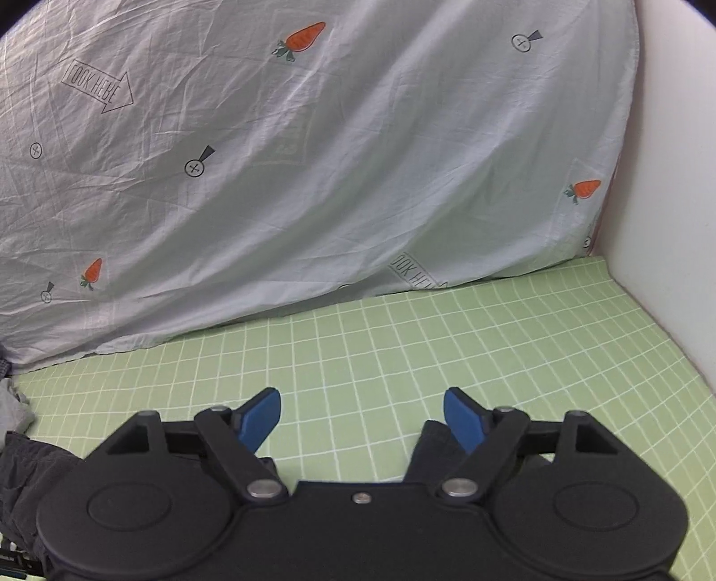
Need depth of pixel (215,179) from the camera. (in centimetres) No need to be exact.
40

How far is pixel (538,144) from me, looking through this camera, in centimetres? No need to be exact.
40

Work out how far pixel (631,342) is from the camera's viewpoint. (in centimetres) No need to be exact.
42

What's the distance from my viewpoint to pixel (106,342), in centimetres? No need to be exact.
49

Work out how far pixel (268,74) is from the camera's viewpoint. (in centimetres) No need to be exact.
33

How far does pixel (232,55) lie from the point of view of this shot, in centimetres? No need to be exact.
30

